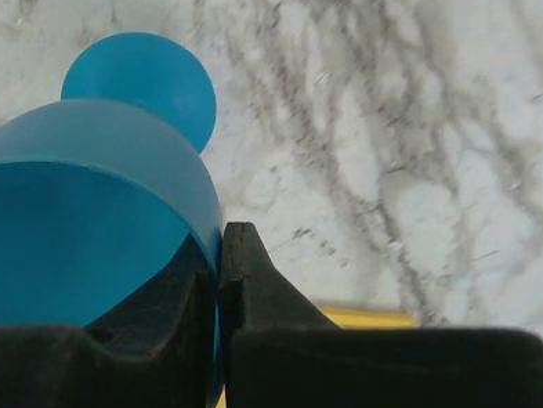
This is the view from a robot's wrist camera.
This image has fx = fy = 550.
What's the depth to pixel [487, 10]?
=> Close to 339 mm.
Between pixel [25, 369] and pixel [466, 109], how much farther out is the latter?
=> It's 321 mm farther away.
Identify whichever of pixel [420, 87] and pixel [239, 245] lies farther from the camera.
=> Pixel [420, 87] is further away.
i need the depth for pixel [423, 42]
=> Close to 338 mm.
